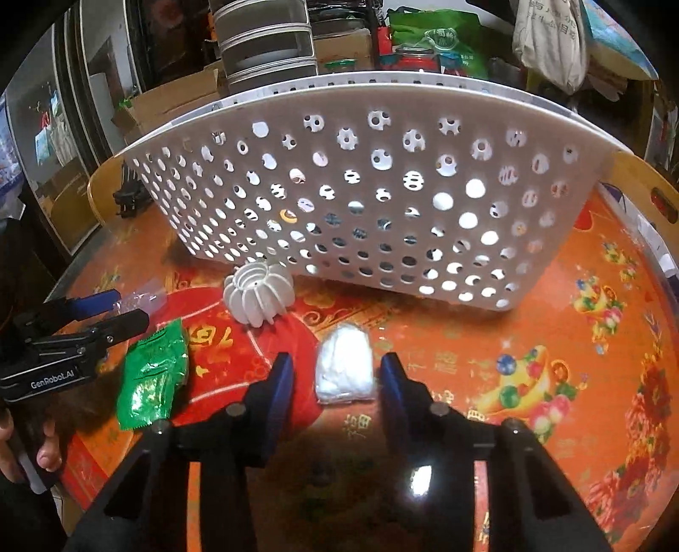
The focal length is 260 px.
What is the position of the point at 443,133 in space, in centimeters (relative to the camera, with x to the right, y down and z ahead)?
(3.5, -5.1, 6.8)

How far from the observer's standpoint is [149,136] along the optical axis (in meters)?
0.144

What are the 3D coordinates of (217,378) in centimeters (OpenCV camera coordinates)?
(-7.4, 5.4, 14.4)

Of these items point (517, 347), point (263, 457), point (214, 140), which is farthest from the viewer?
point (517, 347)

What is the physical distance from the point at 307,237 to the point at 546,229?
11.6 centimetres

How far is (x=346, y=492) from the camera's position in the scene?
0.097 meters

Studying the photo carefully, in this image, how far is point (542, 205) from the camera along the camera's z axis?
73mm

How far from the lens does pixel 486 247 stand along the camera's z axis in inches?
3.95

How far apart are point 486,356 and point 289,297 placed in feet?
0.405

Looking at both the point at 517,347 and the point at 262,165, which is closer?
the point at 262,165

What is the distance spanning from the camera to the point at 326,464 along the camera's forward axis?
0.108m

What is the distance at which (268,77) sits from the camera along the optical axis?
1.456 ft

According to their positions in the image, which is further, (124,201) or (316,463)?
(124,201)

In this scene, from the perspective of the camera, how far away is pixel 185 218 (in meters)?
0.156

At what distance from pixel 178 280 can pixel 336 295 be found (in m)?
0.150

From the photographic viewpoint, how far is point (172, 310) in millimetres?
186

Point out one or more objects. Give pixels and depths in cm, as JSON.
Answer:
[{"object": "white basket", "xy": [361, 191], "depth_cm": 9.8}]

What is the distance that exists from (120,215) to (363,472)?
560mm
